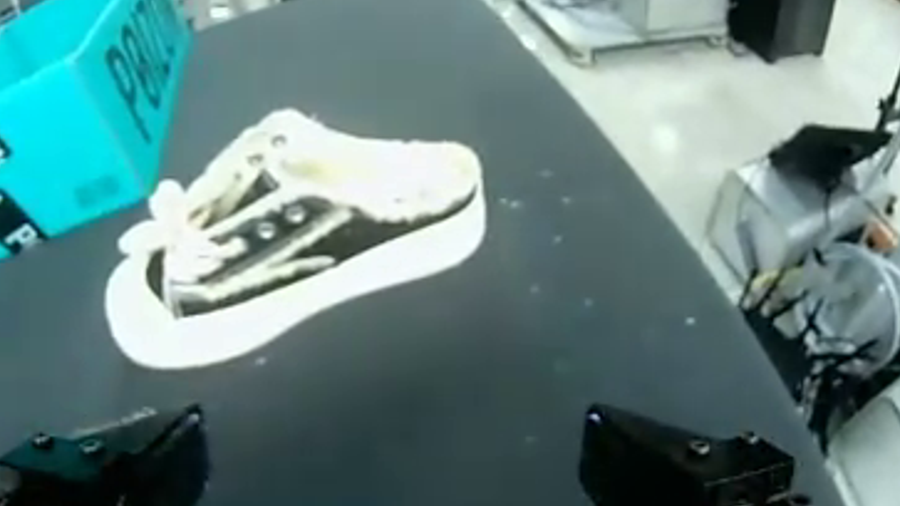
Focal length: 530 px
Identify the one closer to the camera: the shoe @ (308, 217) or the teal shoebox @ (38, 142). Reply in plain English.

The shoe @ (308, 217) and the teal shoebox @ (38, 142) differ in depth, and the closer of them is the shoe.

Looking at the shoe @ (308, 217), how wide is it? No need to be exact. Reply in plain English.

The breadth of the shoe @ (308, 217) is about 12 cm.

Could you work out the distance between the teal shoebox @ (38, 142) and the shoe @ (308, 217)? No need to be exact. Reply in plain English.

The teal shoebox @ (38, 142) and the shoe @ (308, 217) sit about 29 cm from each other.

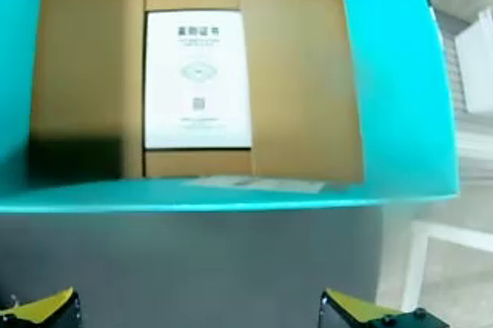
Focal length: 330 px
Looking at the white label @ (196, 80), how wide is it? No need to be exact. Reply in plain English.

The breadth of the white label @ (196, 80) is about 11 cm.

